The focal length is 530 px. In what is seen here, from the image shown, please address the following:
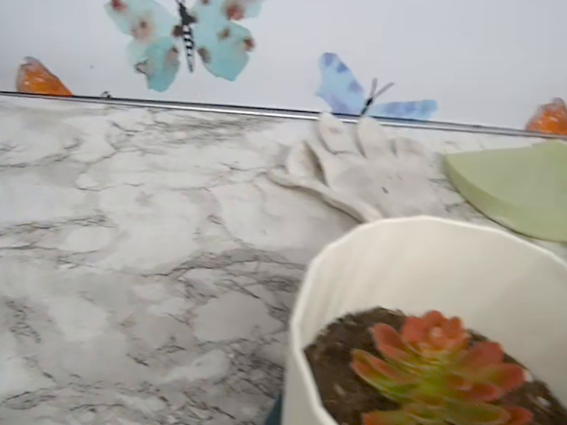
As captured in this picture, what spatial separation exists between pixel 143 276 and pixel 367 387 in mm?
196

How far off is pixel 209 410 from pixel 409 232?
14.6 centimetres

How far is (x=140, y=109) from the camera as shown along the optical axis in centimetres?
52.3

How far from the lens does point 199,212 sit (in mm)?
421

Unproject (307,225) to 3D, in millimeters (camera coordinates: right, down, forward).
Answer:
(16, 11, 429)

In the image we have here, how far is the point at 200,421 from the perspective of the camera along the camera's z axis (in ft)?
0.95

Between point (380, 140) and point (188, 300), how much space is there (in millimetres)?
261

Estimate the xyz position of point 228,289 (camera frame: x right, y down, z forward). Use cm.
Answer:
(-4.1, 5.2, 36.4)

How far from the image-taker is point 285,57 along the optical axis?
563mm

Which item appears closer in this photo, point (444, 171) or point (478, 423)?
point (478, 423)

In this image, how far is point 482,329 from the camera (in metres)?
0.27

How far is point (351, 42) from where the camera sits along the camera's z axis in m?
0.56

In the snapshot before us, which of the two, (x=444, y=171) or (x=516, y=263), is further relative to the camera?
(x=444, y=171)

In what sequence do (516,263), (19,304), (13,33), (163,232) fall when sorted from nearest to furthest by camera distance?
(516,263), (19,304), (163,232), (13,33)

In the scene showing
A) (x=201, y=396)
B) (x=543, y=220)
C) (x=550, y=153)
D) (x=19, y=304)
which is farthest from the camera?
(x=550, y=153)

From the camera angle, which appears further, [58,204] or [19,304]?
[58,204]

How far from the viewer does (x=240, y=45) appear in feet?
1.80

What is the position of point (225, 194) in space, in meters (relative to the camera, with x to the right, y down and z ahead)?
(-0.051, -0.013, 0.442)

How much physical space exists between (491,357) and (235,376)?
0.15 meters

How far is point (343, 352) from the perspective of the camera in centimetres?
23.8

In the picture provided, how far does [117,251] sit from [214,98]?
0.25 meters

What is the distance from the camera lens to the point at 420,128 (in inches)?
22.42

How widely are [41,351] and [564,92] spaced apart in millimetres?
582
